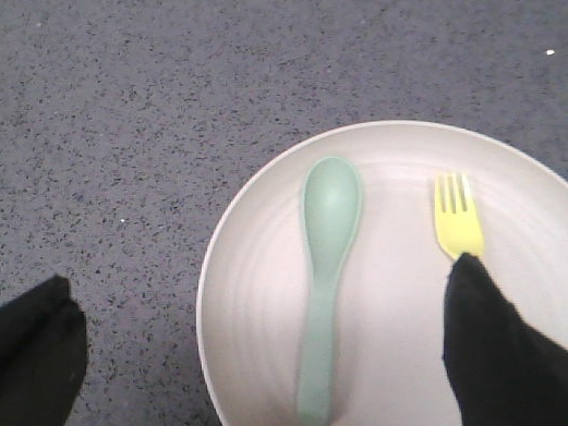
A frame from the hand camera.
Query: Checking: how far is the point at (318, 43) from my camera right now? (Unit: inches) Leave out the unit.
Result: 15.9
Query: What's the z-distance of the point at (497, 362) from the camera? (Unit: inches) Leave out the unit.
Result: 3.6
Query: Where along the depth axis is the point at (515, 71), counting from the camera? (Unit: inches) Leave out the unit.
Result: 15.1
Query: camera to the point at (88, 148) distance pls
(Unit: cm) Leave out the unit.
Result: 36.0
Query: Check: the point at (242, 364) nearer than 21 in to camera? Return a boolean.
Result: true
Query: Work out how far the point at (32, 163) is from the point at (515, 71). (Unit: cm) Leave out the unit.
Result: 34.0
